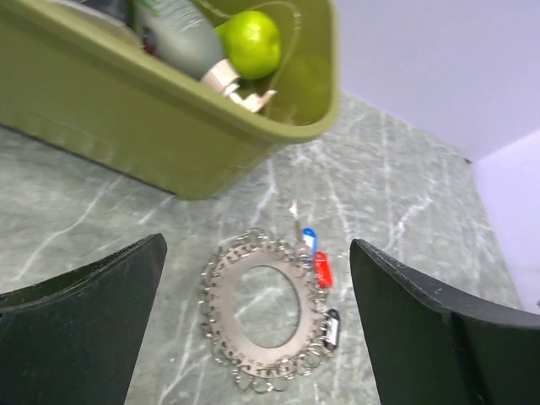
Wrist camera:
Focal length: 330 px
The spot at pixel [418, 20] — depth (centimetres)?
Answer: 51 cm
Determine whether the spot at pixel [263, 295] is positioned farther from the camera than the spot at pixel [435, 254]. (Y/N)
Answer: N
Who's farther from the camera here, the spot at pixel [176, 51] or the spot at pixel [60, 345]?
Answer: the spot at pixel [176, 51]
I'd like the distance from the camera to the spot at pixel [377, 96]. In centimetres, please.
Answer: 67 cm
what depth is the spot at pixel [24, 366] at
In centimetres, please.
Answer: 7 cm
